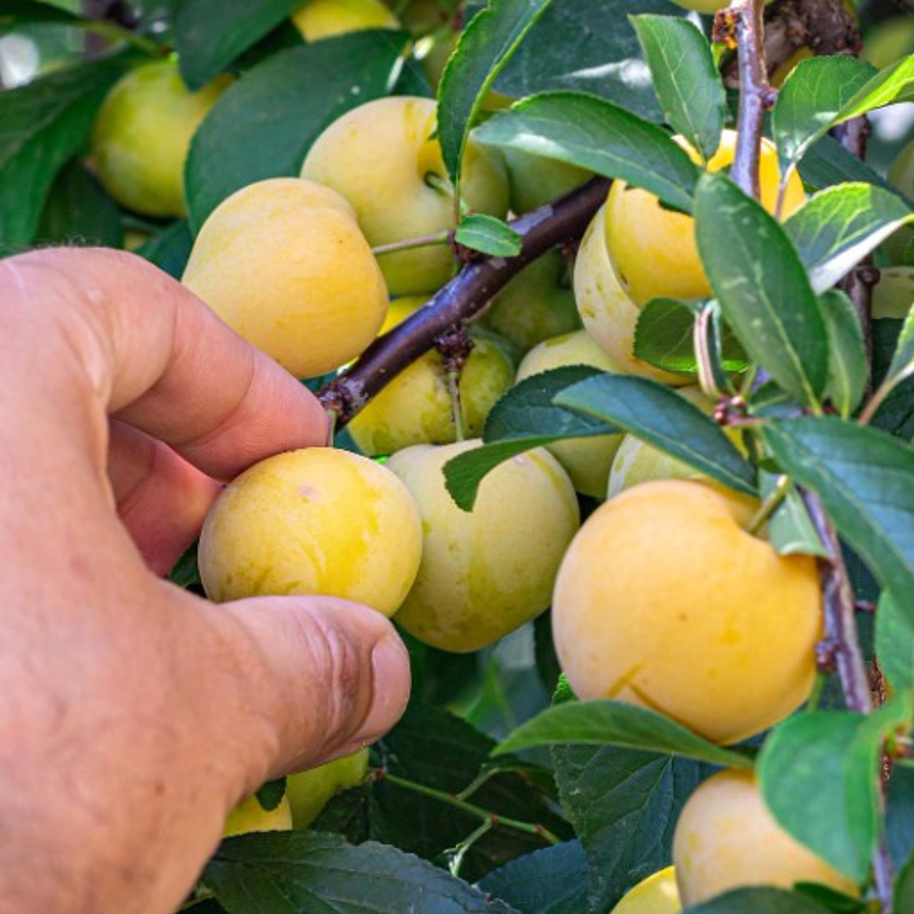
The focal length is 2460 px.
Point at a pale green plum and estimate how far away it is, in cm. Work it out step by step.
Location: (485, 547)
Edge pixels: (448, 651), (515, 457)
Apparent span = sqrt((515 - 448)^2 + (651 - 457)^2) = 205 px
True span ≈ 3.4 cm
Depth = focal length * true span / apparent span = 2460 * 3.4 / 205 = 40.8 cm
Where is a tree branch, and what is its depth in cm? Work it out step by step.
Location: (460, 300)
Edge pixels: (325, 407), (606, 182)
Apparent span = sqrt((606 - 325)^2 + (407 - 182)^2) = 360 px
True span ≈ 6.1 cm
Depth = focal length * true span / apparent span = 2460 * 6.1 / 360 = 41.7 cm
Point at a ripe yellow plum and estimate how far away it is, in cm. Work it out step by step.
Location: (686, 615)
Edge pixels: (576, 540), (811, 686)
Apparent span = sqrt((811 - 576)^2 + (686 - 540)^2) = 277 px
True span ≈ 3.7 cm
Depth = focal length * true span / apparent span = 2460 * 3.7 / 277 = 32.9 cm
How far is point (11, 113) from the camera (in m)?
0.546
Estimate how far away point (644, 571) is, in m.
0.324
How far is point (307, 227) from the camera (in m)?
0.405
